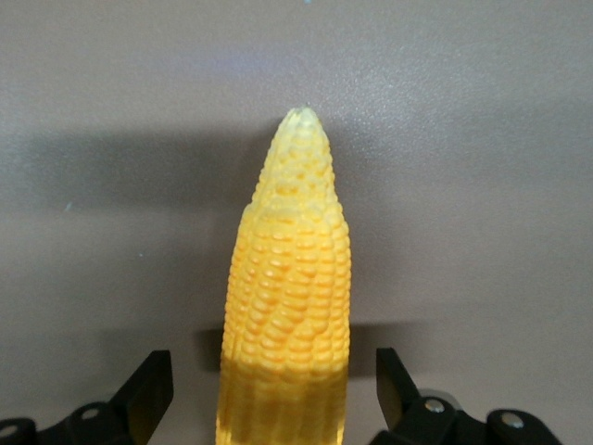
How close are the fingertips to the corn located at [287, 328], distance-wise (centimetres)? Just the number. 5.8
